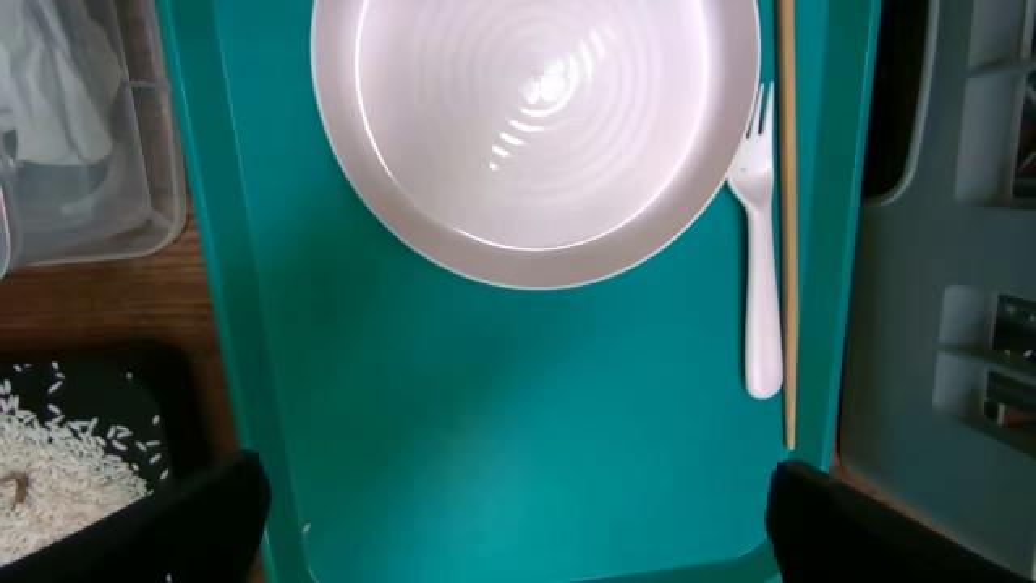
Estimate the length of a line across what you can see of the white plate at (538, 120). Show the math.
True size ≈ 17.7 cm
Edge pixels: (331, 144), (738, 144)
Apparent size = 738 - 331 = 407 px
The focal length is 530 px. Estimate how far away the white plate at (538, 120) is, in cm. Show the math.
Depth = focal length · true size / apparent size = 530 · 17.7 / 407 = 23.0 cm
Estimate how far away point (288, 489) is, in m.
0.269
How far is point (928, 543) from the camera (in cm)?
6.4
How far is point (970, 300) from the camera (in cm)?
21.9
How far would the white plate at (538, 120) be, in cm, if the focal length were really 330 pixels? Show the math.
Depth = focal length · true size / apparent size = 330 · 17.7 / 407 = 14.4 cm
